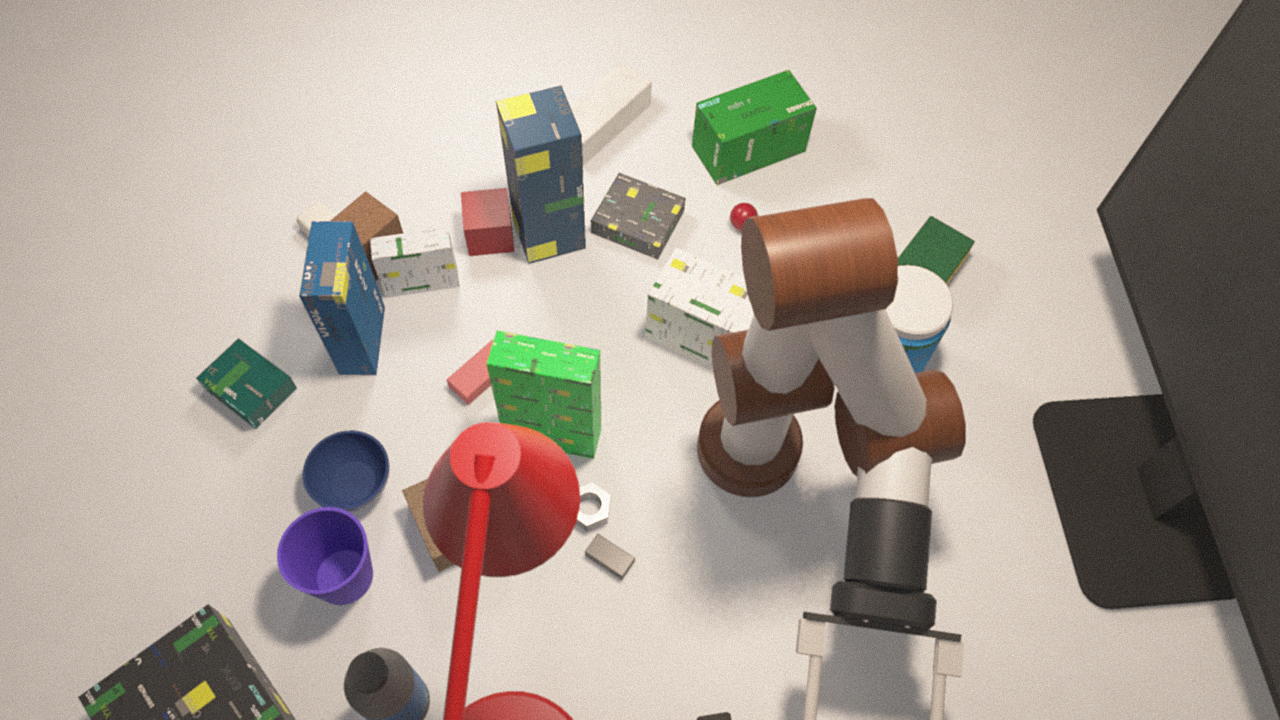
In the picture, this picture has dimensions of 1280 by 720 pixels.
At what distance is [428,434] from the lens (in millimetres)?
1054

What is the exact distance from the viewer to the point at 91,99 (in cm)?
125.1

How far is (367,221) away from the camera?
109.1cm

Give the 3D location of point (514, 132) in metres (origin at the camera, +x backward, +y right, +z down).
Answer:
(-0.991, -0.121, -0.220)

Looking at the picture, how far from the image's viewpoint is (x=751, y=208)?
45.70 inches

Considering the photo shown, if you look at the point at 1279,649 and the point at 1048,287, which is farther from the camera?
the point at 1048,287

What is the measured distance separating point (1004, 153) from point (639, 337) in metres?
0.518

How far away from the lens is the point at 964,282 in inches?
45.64

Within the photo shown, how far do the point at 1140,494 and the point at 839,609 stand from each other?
398 mm

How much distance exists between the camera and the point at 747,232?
719 mm

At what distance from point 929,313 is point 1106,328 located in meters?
0.267

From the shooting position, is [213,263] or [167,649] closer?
[167,649]

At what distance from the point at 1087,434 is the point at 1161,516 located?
0.106m

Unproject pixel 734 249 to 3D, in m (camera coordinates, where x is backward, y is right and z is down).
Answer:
(-1.172, 0.108, -0.127)

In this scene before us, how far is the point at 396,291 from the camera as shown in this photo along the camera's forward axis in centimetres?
112.2

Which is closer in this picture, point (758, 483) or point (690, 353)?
point (758, 483)

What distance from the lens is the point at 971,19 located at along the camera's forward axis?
135.4 centimetres
